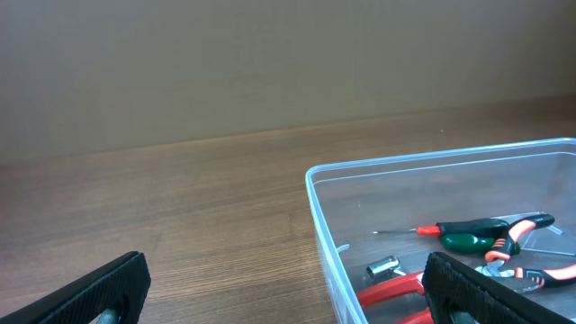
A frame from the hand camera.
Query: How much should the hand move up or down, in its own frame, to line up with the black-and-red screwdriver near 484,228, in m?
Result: down by 0.13 m
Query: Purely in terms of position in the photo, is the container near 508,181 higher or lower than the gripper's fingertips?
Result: higher
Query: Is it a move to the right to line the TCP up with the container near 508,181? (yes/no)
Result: yes
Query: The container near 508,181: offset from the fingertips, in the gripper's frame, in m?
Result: right by 0.25 m, down by 0.09 m, forward by 0.22 m
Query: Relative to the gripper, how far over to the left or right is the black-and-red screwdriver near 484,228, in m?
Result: right by 0.21 m
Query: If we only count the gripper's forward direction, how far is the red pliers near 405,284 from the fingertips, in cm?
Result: 11 cm
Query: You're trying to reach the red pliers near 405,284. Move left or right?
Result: right
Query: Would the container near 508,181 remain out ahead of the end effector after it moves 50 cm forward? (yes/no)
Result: no
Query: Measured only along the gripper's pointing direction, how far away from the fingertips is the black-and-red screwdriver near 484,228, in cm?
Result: 18 cm
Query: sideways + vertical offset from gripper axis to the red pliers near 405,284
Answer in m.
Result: right by 0.10 m, down by 0.13 m
